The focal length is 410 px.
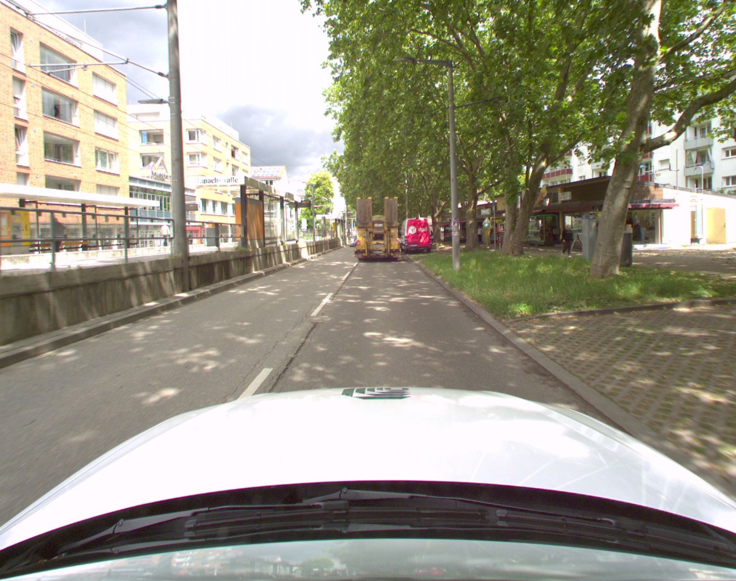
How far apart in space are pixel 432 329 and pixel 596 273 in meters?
4.72

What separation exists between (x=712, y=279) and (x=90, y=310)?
12.0 meters

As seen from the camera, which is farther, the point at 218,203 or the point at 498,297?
the point at 218,203

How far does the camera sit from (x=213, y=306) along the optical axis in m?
9.08

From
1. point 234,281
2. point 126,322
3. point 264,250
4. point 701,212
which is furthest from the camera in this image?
point 701,212

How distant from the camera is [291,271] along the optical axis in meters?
16.9

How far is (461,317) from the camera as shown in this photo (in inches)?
302

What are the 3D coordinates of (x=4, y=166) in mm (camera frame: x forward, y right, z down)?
(22398, -20442, -6892)

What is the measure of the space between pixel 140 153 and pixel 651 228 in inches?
2029

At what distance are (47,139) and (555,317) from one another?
33.9m

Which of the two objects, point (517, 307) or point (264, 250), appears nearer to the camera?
point (517, 307)

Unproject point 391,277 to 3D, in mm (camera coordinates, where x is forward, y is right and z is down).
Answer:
(14496, 830, -472)

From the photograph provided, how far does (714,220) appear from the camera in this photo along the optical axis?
22.1 metres

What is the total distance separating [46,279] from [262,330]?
3.14 meters

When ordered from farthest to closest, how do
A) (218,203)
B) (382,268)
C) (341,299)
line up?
(218,203) → (382,268) → (341,299)

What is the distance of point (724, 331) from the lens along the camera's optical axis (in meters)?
5.50

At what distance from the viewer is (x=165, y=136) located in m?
9.18

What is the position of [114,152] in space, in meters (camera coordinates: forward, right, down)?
(31.56, -20.24, -10.87)

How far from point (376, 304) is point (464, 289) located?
86.0 inches

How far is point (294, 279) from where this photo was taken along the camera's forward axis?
14.2m

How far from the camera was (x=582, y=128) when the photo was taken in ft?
28.6

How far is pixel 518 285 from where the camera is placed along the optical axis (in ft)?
29.8

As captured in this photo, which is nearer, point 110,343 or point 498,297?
point 110,343
